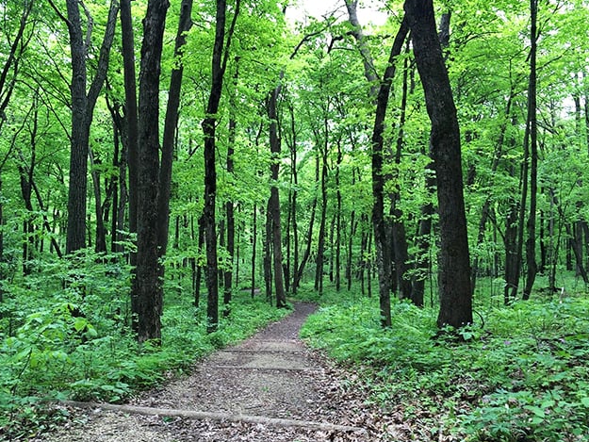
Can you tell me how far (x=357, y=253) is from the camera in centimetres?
3053

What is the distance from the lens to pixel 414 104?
1224 cm

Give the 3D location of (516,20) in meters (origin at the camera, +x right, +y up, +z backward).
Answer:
(7.76, 7.00, -13.62)

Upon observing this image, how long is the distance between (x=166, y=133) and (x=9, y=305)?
5.38 metres

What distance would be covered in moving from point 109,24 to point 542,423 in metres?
12.2

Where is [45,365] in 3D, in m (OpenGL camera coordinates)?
(-3.11, -1.80, -4.74)

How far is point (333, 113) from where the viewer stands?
77.3 ft

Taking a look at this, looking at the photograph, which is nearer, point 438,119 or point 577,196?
point 438,119

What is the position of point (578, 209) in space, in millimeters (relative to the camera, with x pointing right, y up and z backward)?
(13982, 551, -19136)

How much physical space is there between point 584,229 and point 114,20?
31.9m

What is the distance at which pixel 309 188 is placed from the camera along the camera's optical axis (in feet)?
92.0

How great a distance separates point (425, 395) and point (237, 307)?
15.1 m

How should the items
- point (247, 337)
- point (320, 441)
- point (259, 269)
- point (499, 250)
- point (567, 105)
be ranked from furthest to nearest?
point (259, 269), point (567, 105), point (499, 250), point (247, 337), point (320, 441)

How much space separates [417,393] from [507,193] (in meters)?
13.9

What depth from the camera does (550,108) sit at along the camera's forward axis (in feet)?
71.3

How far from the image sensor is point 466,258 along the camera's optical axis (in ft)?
21.4

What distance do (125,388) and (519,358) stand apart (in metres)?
4.89

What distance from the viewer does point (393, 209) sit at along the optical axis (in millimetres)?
11602

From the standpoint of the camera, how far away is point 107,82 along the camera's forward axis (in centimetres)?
1392

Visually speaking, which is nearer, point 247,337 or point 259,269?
point 247,337

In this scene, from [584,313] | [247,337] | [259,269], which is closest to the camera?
[584,313]

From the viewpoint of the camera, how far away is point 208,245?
974cm

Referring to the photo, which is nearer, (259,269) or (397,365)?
(397,365)
